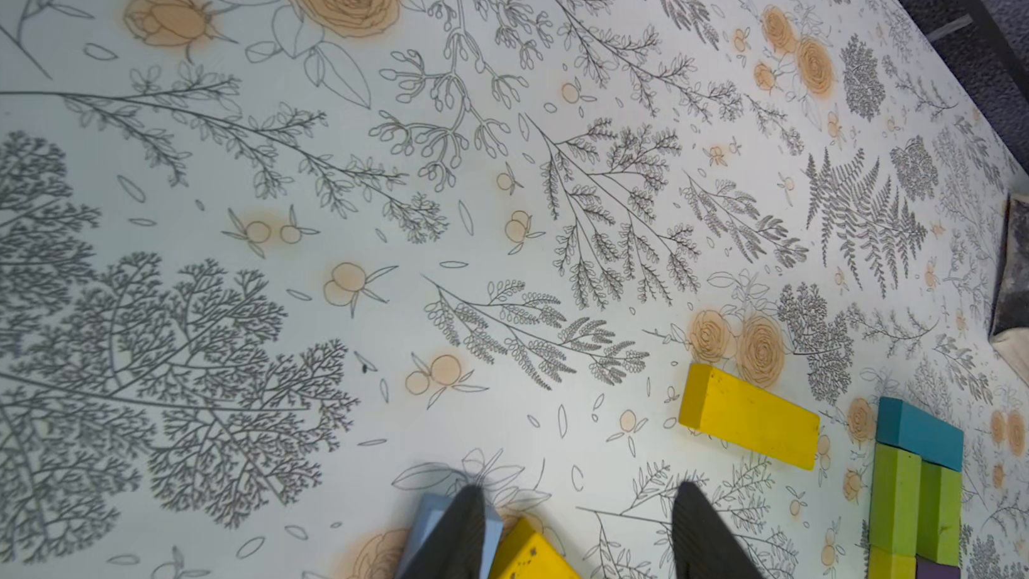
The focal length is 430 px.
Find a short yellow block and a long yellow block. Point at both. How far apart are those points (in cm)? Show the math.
Short yellow block: at (890, 571), depth ~ 26.6 cm
Long yellow block: at (727, 408), depth ~ 21.2 cm
Difference across the image ~ 16.7 cm
Depth difference = 26.6 - 21.2 = 5.4 cm
Straight-line distance = sqrt(difference across the image**2 + depth difference**2) = sqrt(16.7**2 + 5.4**2) = 17.6 cm
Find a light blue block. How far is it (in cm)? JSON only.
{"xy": [912, 429], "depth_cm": 29.0}
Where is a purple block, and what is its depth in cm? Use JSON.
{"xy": [937, 578], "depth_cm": 28.7}
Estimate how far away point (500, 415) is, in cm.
17.3
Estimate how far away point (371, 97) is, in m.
0.161
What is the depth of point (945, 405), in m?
0.343
